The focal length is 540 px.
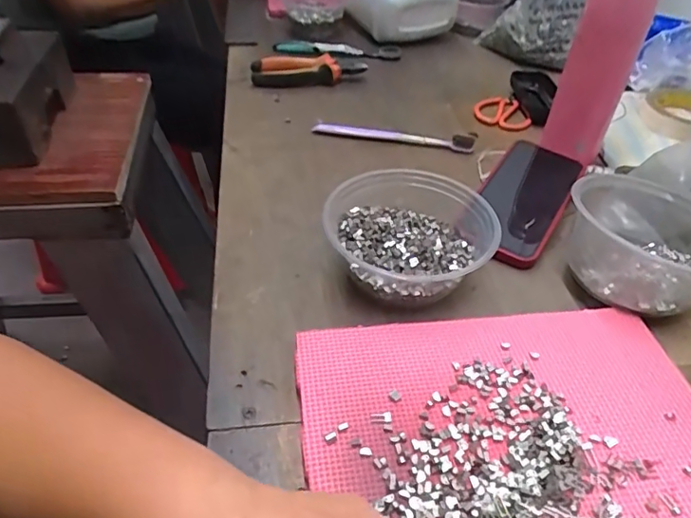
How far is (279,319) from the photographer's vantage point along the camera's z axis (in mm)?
419

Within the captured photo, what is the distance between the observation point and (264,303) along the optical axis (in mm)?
427

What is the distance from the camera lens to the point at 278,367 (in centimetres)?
37.9

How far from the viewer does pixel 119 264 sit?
651 millimetres

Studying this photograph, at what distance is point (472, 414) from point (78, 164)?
1.777ft

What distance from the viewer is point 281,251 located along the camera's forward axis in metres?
0.467

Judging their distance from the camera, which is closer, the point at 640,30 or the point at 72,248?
the point at 640,30

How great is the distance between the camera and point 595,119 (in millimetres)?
560

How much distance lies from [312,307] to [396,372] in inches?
3.86

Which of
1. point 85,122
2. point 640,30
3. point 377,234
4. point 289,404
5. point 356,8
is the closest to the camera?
point 289,404

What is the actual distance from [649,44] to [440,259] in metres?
0.480

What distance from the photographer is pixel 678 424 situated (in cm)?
34.9

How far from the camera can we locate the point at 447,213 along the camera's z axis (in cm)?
50.3

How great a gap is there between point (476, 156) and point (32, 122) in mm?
506

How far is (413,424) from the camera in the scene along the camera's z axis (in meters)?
0.336

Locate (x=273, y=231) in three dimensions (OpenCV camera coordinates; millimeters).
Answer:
(-66, -26, 489)

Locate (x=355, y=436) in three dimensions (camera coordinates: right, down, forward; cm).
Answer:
(0.6, 10.9, 32.9)

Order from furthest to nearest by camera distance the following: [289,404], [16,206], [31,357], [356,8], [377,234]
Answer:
1. [356,8]
2. [16,206]
3. [377,234]
4. [289,404]
5. [31,357]

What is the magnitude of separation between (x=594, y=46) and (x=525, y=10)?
30.2 cm

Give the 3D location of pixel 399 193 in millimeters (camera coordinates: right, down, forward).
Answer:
(48, -59, 477)

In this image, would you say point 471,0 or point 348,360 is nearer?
point 348,360

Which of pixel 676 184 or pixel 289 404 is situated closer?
pixel 289 404

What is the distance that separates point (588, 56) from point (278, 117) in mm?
347
